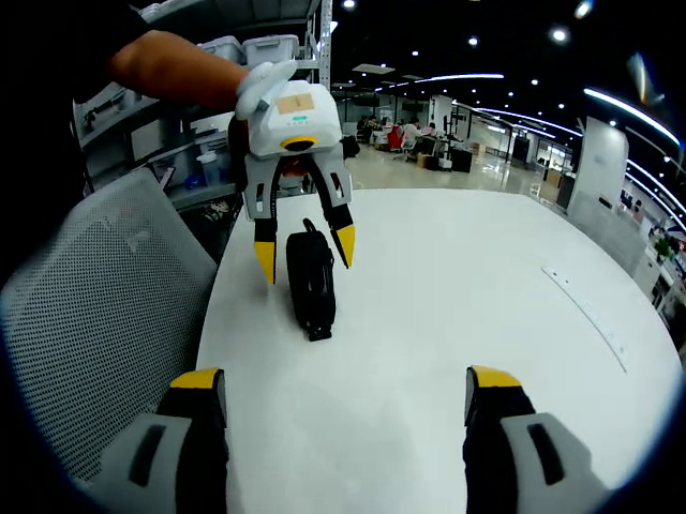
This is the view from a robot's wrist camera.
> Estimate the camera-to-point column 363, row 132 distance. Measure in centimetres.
532.4 centimetres
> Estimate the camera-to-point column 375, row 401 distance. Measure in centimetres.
17.1 centimetres
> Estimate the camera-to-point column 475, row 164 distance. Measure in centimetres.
445.0 centimetres
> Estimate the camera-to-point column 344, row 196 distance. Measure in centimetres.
21.8 centimetres
